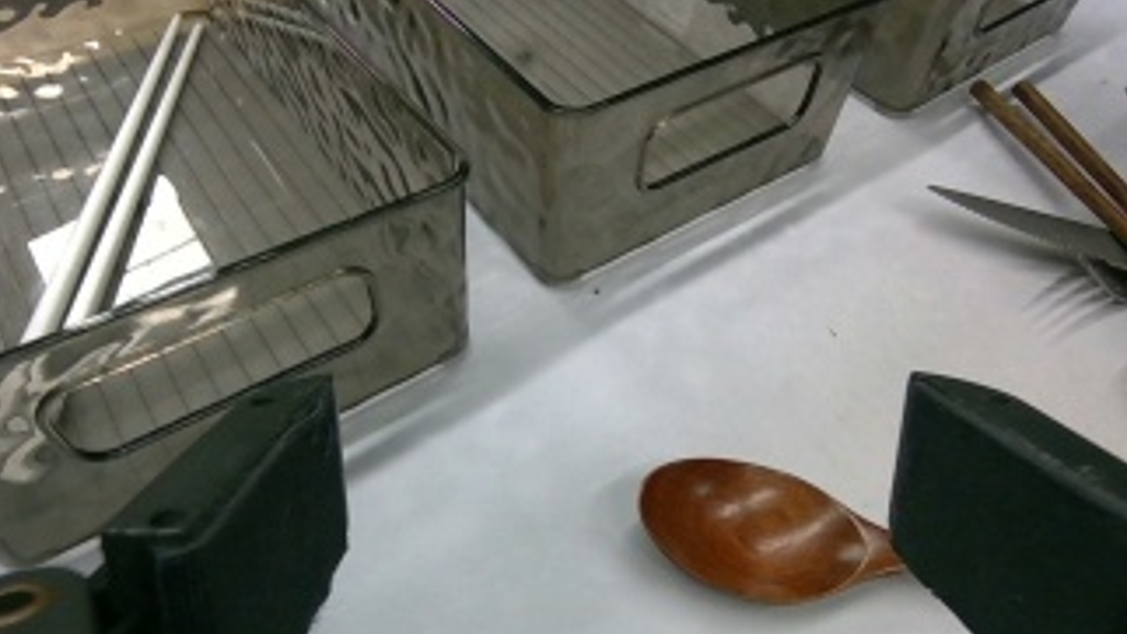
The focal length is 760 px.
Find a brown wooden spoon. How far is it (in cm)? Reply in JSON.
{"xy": [743, 523], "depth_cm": 20.8}
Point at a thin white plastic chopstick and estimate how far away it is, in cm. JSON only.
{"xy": [57, 295], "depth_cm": 25.4}
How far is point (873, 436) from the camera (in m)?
0.25
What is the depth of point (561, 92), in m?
0.35
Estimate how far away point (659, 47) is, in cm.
37.3
